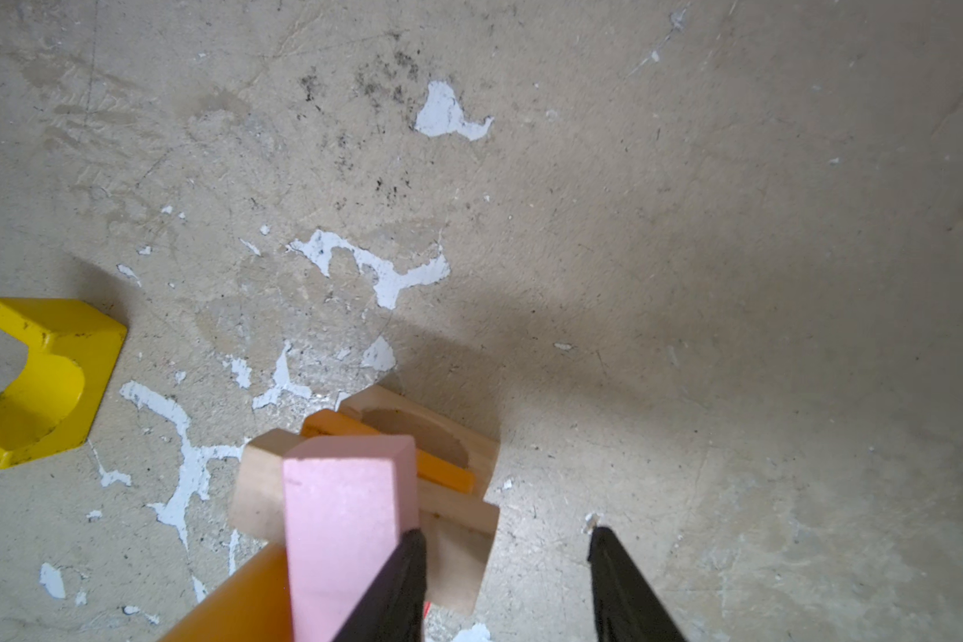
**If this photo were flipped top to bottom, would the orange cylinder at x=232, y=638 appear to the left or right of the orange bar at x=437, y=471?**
Left

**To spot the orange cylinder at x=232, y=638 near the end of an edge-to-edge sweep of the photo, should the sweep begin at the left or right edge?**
Right

